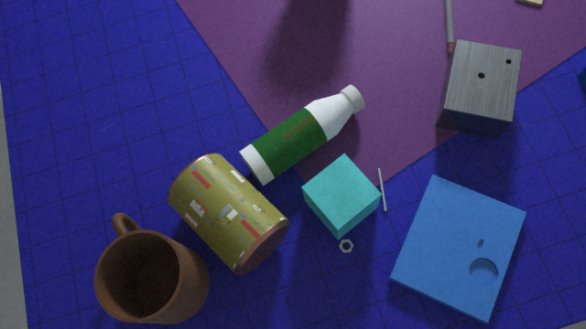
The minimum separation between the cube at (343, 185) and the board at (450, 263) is 3.9 cm.
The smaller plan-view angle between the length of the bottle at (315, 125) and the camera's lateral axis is 35 deg.
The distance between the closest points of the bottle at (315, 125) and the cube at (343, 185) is 3.2 cm.
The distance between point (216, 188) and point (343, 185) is 12.4 cm.
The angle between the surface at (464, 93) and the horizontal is 0 deg.
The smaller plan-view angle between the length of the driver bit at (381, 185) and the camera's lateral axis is 85 deg.
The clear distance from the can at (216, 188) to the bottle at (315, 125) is 1.0 cm.
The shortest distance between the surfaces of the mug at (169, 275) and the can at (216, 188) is 1.7 cm.
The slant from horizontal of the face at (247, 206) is 28 deg.
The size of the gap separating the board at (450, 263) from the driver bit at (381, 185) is 2.8 cm.
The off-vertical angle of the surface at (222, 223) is 72 deg.
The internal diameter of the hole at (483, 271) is 2.8 cm.
